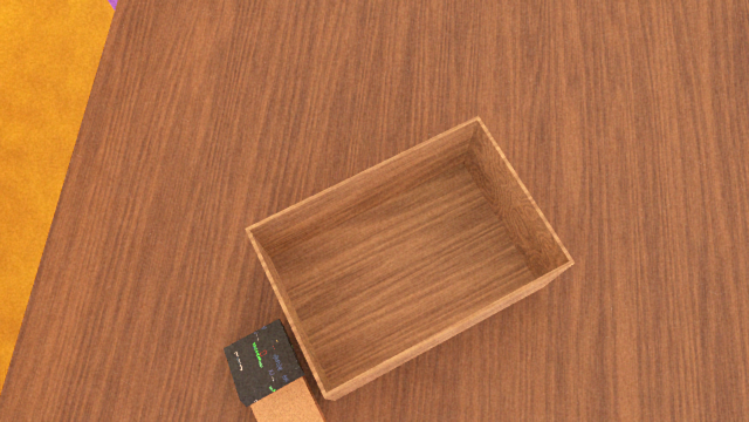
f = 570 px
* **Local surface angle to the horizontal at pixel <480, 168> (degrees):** 90
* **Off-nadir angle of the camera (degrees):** 19
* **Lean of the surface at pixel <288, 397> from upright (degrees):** 90
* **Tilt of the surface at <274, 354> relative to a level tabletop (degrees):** 27
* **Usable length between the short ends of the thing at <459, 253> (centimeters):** 27
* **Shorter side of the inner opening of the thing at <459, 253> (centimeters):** 18
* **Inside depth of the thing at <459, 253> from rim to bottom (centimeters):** 12
